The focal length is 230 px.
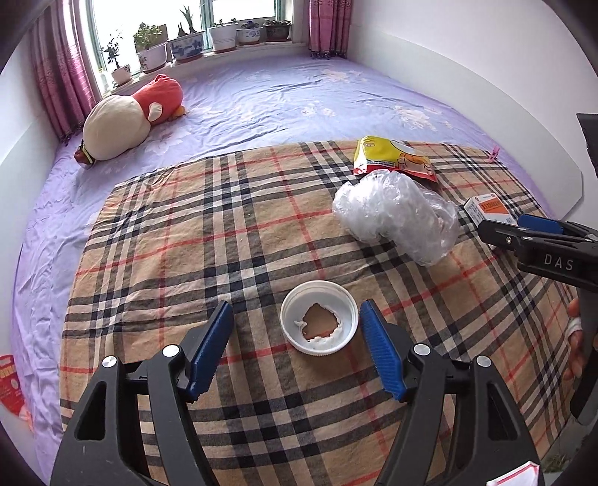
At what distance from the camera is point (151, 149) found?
0.66 m

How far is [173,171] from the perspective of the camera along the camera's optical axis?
0.21 metres

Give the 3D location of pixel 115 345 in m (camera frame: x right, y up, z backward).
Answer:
(-0.118, -0.064, -0.102)

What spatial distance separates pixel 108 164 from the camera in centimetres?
62.2

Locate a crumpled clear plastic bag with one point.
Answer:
(396, 217)

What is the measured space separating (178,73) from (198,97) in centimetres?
43.3

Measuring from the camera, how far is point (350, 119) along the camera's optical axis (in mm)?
756

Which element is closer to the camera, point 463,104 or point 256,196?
point 256,196

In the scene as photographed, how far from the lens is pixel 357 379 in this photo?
99 millimetres

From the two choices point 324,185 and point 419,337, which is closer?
point 419,337

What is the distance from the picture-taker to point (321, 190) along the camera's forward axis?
184mm

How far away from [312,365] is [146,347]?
9.7 cm

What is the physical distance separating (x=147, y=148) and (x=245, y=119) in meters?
0.39

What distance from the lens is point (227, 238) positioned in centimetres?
15.4

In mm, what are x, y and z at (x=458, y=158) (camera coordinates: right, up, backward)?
(215, 117, -236)

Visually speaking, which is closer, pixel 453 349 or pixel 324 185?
pixel 453 349

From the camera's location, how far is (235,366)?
0.340ft

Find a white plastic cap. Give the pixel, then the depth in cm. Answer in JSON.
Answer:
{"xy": [318, 317], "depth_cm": 12.1}

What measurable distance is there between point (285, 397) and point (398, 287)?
0.09 meters
